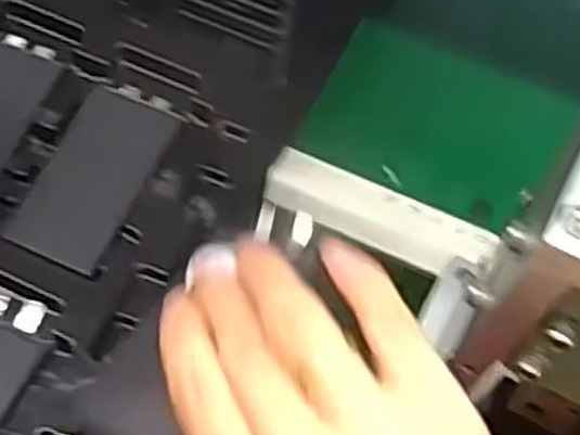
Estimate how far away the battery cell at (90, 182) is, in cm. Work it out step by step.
Edges: (140, 99), (43, 258)
True size: about 7.8 cm
Size in pixels = sqrt((140 - 43)^2 + (258 - 99)^2) = 186 px
Focal length: about 860 px
Depth = focal length * true size / size in pixels = 860 * 7.8 / 186 = 36.1 cm
